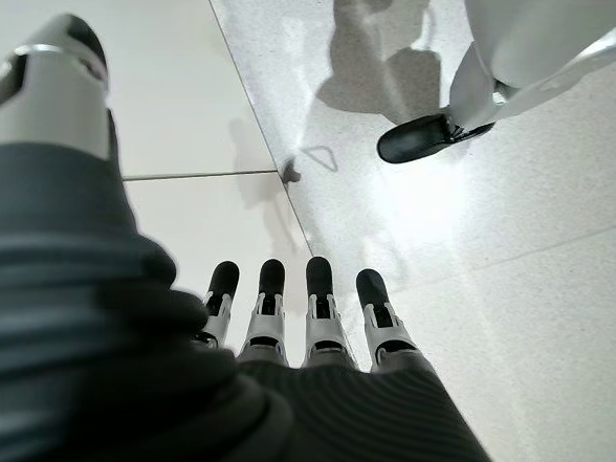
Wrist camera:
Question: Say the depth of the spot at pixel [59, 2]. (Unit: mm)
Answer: about 180 mm

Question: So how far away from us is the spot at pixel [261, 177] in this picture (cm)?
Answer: about 46.2 cm

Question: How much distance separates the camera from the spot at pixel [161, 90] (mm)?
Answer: about 263 mm

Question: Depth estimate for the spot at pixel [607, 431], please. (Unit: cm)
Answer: about 59.0 cm

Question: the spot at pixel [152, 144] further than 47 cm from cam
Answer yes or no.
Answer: no

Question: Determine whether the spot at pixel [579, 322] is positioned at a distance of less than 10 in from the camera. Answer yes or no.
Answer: no

